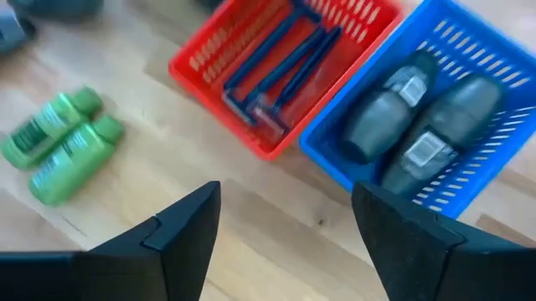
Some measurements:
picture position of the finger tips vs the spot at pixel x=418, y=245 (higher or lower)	higher
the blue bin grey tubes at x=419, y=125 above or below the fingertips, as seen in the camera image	above
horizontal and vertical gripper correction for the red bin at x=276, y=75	2 mm to the left, 33 mm up
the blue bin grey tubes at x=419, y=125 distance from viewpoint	211 mm
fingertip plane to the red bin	158 mm
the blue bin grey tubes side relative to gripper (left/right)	right
